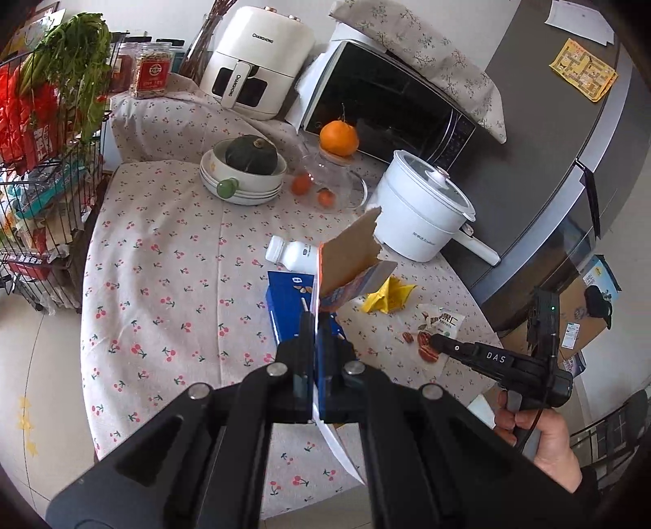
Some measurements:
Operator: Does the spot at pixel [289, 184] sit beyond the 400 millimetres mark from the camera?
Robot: Yes.
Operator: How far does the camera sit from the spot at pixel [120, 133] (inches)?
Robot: 16.1 inches.
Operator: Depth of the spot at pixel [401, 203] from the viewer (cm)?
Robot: 47.9 centimetres.
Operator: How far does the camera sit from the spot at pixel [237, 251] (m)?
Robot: 0.368 metres.
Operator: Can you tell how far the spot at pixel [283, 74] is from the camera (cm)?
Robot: 49.0 centimetres.
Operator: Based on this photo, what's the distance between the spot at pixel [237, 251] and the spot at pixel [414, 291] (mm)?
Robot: 353 millimetres.
